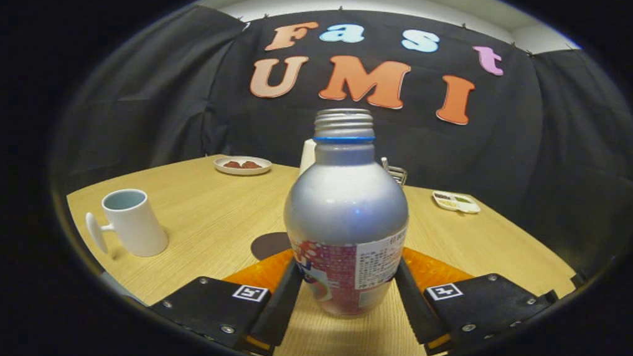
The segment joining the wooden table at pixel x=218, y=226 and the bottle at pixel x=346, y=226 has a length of 12 in.
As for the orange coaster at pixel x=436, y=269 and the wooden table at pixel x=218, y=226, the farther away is the wooden table.
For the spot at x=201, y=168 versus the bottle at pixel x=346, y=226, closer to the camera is the bottle at pixel x=346, y=226.
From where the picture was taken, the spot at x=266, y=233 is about 13 in away.
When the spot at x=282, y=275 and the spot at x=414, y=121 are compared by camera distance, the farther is the spot at x=414, y=121.
